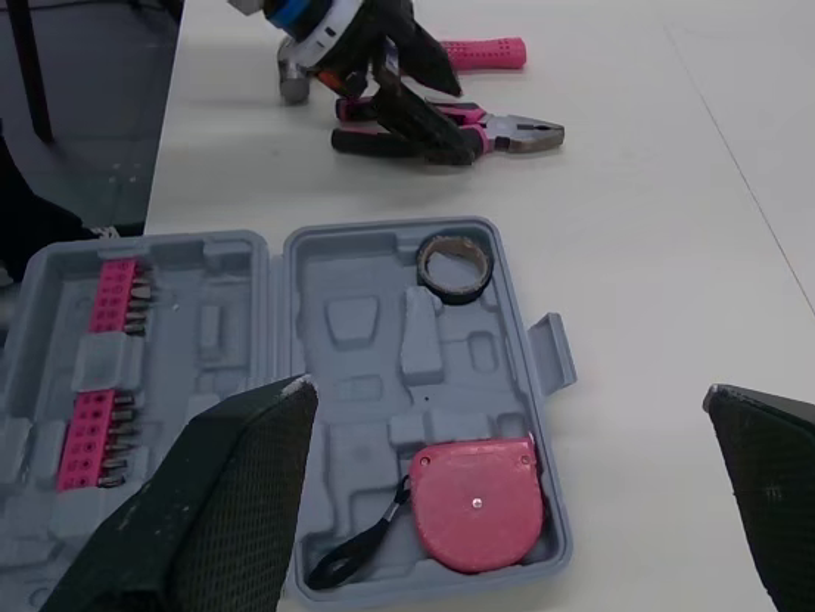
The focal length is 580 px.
**Give the depth of the dark tape roll at pixel (444, 244) relative to the camera. Report lengths in cm. Just the number.**
32

**Would you mind estimating how wide the dark tape roll at pixel (444, 244) is (cm)? Just the number.**
4

